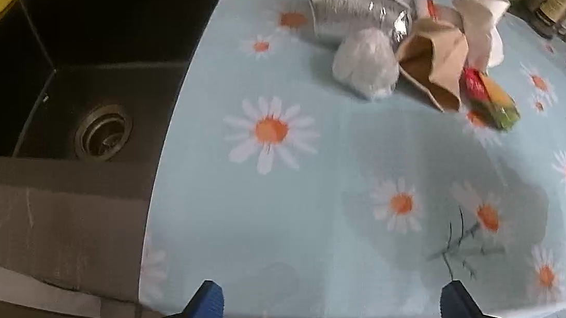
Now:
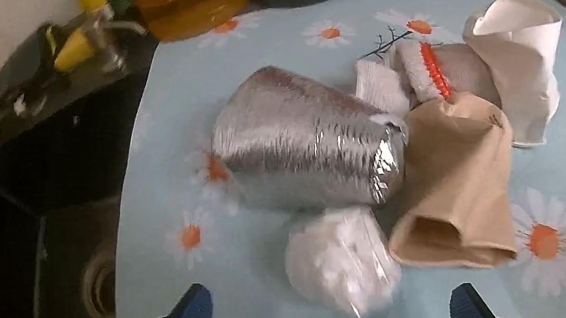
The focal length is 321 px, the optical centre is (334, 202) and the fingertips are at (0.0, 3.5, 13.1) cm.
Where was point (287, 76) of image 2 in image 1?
out of view
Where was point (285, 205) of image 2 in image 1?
[335, 42]
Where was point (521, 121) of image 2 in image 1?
[474, 52]
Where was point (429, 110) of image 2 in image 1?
[425, 21]
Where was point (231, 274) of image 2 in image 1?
[287, 67]
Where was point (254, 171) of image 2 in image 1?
[325, 12]
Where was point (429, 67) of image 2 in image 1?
[429, 8]
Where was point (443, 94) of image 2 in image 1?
[434, 18]
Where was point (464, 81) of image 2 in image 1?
[447, 18]
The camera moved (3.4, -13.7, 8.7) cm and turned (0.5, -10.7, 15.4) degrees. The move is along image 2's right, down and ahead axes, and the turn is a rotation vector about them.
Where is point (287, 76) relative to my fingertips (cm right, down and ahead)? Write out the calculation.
In image 1: out of view, so can't triangulate
Depth by eye ≈ 14.9 cm
Right of the camera ≈ -2.3 cm
Down from the camera ≈ -6.2 cm
From the fingertips = (right, down, depth) - fingertips = (-2.3, -6.2, 14.9) - (0.0, 3.5, 13.1) = (-2.3, -9.7, 1.8) cm
Between the fingers? no
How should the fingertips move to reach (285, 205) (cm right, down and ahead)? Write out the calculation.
In image 1: (335, 42)
Lens distortion: too large to triangulate
Depth by eye ≈ 16.1 cm
Right of the camera = (x - centre x) * depth / focal length = (285 - 334) * 16.1 / 321 = -2.5 cm
Down from the camera = (y - centre y) * depth / focal length = (205 - 202) * 16.1 / 321 = 0.2 cm
From the fingertips = (right, down, depth) - fingertips = (-2.5, 0.2, 16.1) - (0.0, 3.5, 13.1) = (-2.5, -3.3, 3.0) cm
Between the fingers? no
